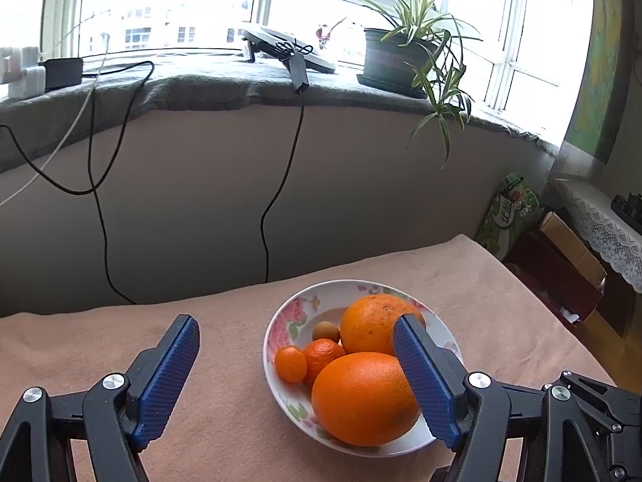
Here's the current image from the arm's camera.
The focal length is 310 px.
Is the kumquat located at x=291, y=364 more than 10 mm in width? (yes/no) Yes.
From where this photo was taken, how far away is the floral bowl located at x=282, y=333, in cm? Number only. 25.3
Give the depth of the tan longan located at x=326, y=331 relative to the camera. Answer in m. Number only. 0.258
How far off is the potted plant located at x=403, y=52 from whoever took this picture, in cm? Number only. 45.0
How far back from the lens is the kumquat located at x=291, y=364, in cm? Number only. 21.3
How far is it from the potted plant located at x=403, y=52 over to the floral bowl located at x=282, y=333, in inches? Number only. 19.4
